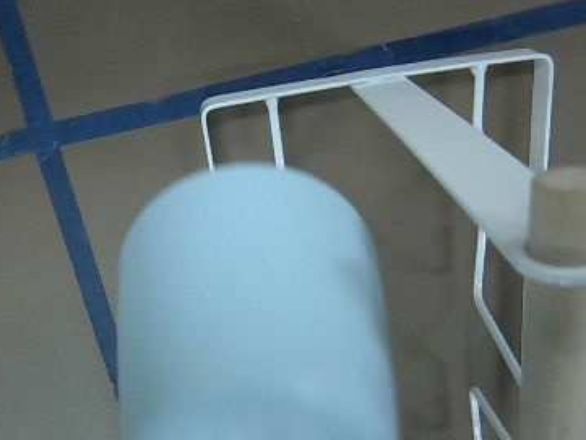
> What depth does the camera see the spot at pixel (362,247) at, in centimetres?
20.5 cm
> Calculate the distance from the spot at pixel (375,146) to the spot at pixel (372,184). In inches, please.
0.6 in
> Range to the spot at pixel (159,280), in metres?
0.190 m
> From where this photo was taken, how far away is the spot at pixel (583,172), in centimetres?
14.1 cm
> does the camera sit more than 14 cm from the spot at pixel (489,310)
Yes
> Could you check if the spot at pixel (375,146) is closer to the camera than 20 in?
Yes
